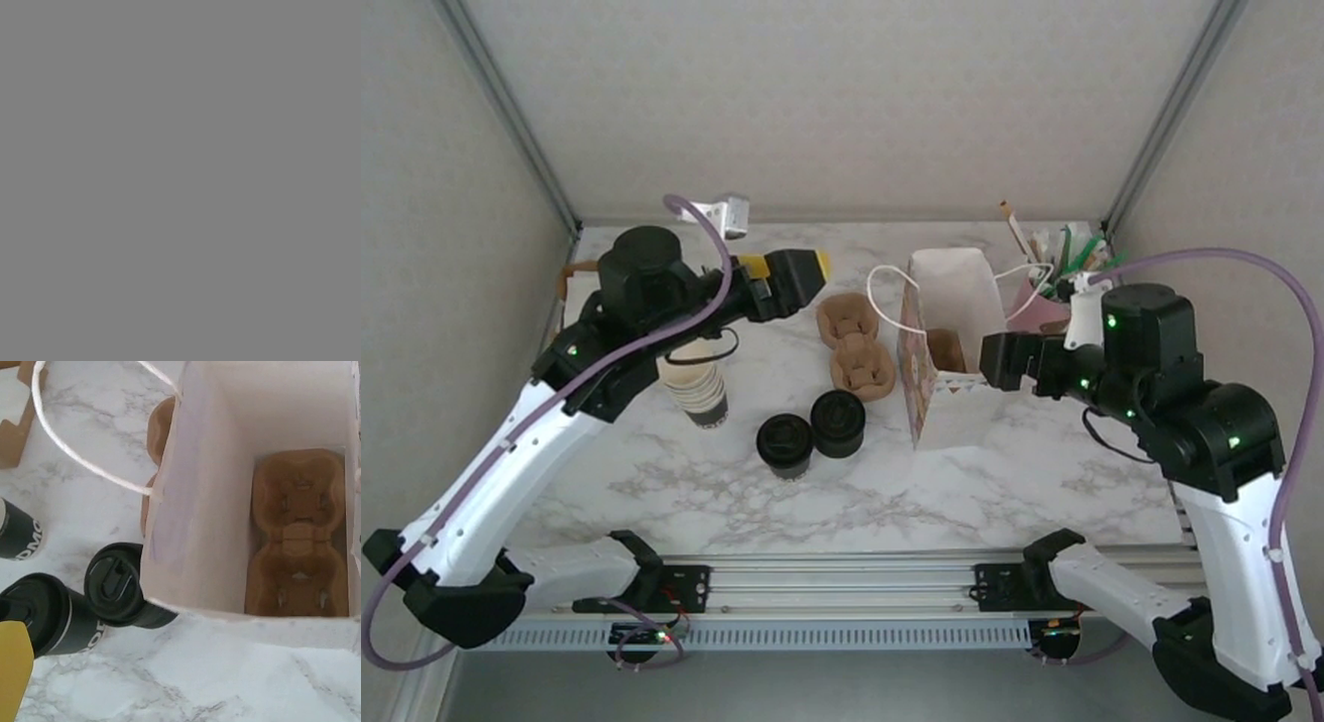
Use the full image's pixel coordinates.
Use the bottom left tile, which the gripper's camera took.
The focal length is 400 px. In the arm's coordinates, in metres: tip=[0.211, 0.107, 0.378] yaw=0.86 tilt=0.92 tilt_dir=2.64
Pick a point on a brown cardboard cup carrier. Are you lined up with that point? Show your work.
Brown cardboard cup carrier: pixel (296, 532)
Where the gripper would land if it went straight down: (323, 678)
Offset right in the image ≈ -0.010 m
Offset up in the image ≈ 0.145 m
Image right, in the arm's axes = (cos(yaw), sin(yaw)) = (cos(0.86), sin(0.86)) = (0.652, 0.758)
Image up, in the arm's axes = (-sin(yaw), cos(yaw)) = (-0.758, 0.652)
Move = offset right × image right + offset up × image up = -0.010 × (0.652, 0.758) + 0.145 × (-0.758, 0.652) = (-0.116, 0.087) m
New position = tip + move = (0.211, 0.107) + (-0.116, 0.087) = (0.095, 0.194) m
Length of the move = √((-0.116)² + 0.087²) = 0.145 m
Lined up (within 0.02 m)? 0.145 ≥ 0.02, so no
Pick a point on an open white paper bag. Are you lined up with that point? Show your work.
Open white paper bag: pixel (254, 366)
Where the gripper would land if it went straight down: (323, 678)
Offset right in the image ≈ -0.018 m
Offset up in the image ≈ 0.226 m
Image right, in the arm's axes = (cos(yaw), sin(yaw)) = (cos(0.86), sin(0.86)) = (0.652, 0.758)
Image up, in the arm's axes = (-sin(yaw), cos(yaw)) = (-0.758, 0.652)
Move = offset right × image right + offset up × image up = -0.018 × (0.652, 0.758) + 0.226 × (-0.758, 0.652) = (-0.183, 0.134) m
New position = tip + move = (0.211, 0.107) + (-0.183, 0.134) = (0.028, 0.241) m
Length of the move = √((-0.183)² + 0.134²) = 0.227 m
Lined up (within 0.02 m)? 0.227 ≥ 0.02, so no
